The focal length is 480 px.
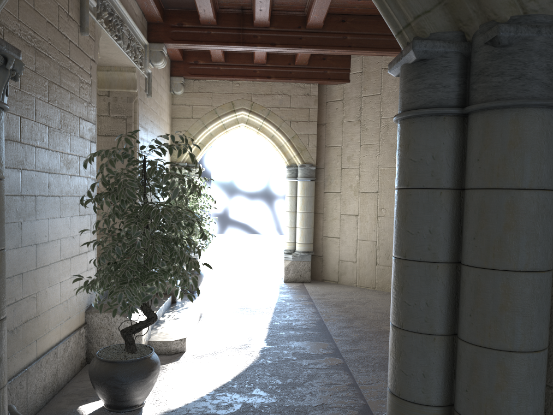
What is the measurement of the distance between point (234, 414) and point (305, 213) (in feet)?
15.1

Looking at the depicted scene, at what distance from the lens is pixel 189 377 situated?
3.29m

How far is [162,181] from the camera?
2606mm

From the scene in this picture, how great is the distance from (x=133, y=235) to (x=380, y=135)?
4.85 meters

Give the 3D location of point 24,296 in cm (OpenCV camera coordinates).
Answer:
(-135, 47, 257)

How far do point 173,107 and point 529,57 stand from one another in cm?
622

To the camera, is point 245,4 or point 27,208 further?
point 245,4

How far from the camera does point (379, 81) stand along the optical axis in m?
6.73

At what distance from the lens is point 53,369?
2.90m

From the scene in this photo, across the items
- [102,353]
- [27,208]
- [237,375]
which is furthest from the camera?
[237,375]

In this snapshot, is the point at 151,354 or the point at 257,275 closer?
the point at 151,354

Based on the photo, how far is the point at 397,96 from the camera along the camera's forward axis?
6543 mm

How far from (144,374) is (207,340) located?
1.49m

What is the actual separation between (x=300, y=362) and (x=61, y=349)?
1.68 m

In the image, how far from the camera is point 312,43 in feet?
18.2

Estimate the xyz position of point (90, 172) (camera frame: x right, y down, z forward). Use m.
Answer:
(-1.38, -0.26, 3.60)

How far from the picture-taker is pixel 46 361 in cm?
281

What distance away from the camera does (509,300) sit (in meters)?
1.37

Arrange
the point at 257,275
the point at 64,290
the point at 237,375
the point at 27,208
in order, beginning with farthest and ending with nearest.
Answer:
the point at 257,275 > the point at 237,375 > the point at 64,290 > the point at 27,208

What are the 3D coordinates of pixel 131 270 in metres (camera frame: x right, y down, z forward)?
(-0.82, 0.35, 2.71)

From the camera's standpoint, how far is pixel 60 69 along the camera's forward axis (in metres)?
3.04

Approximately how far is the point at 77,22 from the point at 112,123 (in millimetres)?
1769

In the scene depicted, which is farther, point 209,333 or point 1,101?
point 209,333
